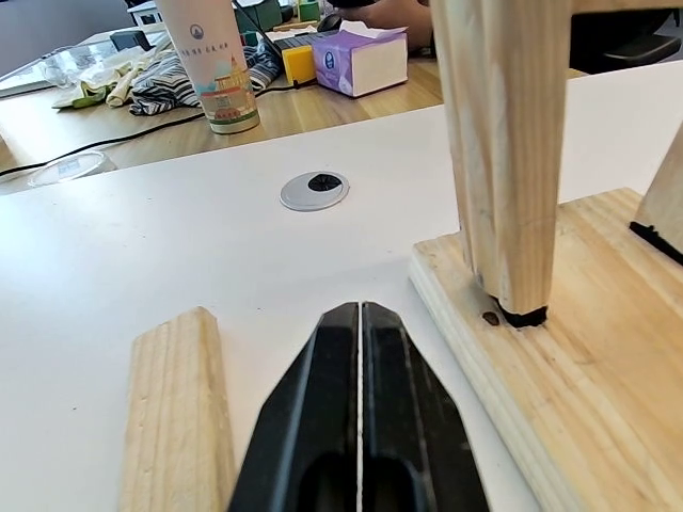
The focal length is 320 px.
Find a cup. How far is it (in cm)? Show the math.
Position in the image: (215, 64)
Endpoints: (184, 69), (243, 55)
Apparent span = sqrt((243 - 184)**2 + (69 - 55)**2) = 61 px
True span ~ 6.9 cm
Distance from the camera = focal length * true span / apparent span = 320 * 6.9 / 61 = 36.2 cm
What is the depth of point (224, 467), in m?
0.12
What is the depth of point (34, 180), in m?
0.36
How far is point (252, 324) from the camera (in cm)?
18.0
